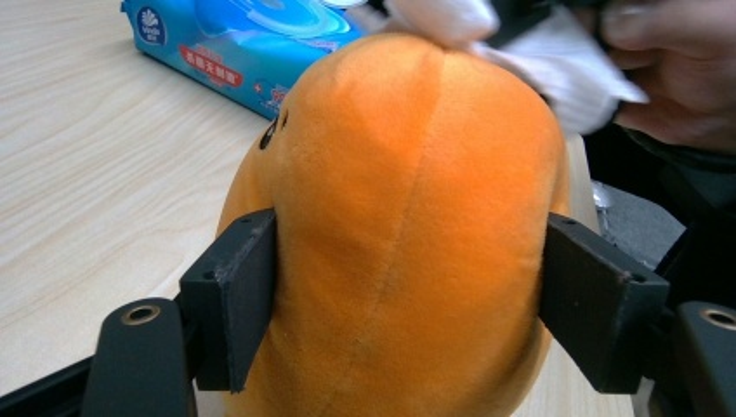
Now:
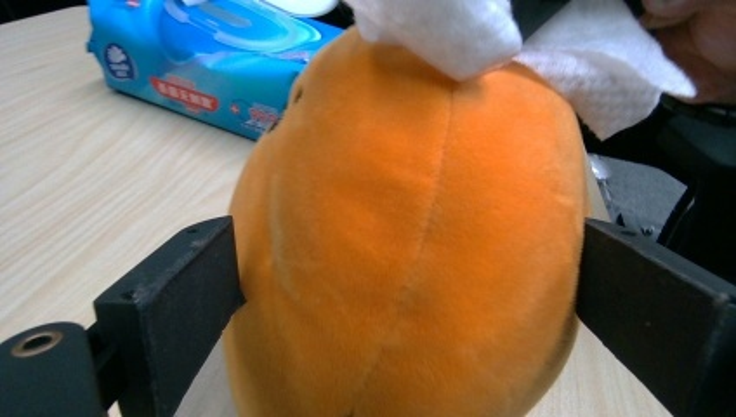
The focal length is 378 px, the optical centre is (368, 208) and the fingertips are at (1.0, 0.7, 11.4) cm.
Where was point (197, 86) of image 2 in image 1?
[224, 60]
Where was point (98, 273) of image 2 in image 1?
[110, 226]
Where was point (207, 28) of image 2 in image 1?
[241, 5]
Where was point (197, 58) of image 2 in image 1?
[228, 33]
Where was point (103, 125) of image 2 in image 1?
[127, 85]
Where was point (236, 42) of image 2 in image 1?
[268, 23]
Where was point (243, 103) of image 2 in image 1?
[267, 83]
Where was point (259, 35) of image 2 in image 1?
[291, 19]
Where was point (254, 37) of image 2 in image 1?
[285, 20]
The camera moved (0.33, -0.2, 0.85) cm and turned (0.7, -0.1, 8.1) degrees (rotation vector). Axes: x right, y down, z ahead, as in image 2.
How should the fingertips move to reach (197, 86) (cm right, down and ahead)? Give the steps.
In image 1: (224, 60)
Lens distortion: small
Corrected for the turn = (224, 60) rotated by (-0.7, 0.1, -8.1) degrees = (206, 87)
Shift in x = 206 - 197 = 9 px, too small to triangulate
Depth ≈ 26.1 cm
Right of the camera = (x - centre x) · depth / focal length = (197 - 368) · 26.1 / 378 = -11.8 cm
Down from the camera = (y - centre y) · depth / focal length = (86 - 208) · 26.1 / 378 = -8.4 cm
Offset = (right, down, depth) - fingertips = (-11.8, -8.4, 26.1) - (1.0, 0.7, 11.4) = (-12.8, -9.1, 14.7) cm
Between the fingers? no
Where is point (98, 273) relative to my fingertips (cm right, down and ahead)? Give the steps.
In image 1: (110, 226)
Lens distortion: small
Corrected for the turn = (110, 226) rotated by (-0.7, 0.1, -8.1) degrees = (116, 267)
Shift in x = 116 - 98 = 18 px
Pixels from centre = 116 - 368 = -252 px
Depth = (focal length · move right - pixels from centre · move ahead) / shift = (378 · 0.33 - (-252) · 0.85) / 18 = (124.74 - (-214.2)) / 18 = 338.94 / 18 = 18.8 cm
Right of the camera ≈ -13.6 cm
Down from the camera ≈ 3.3 cm
Offset = (right, down, depth) - fingertips = (-13.6, 3.3, 18.8) - (1.0, 0.7, 11.4) = (-14.6, 2.6, 7.4) cm
Between the fingers? no
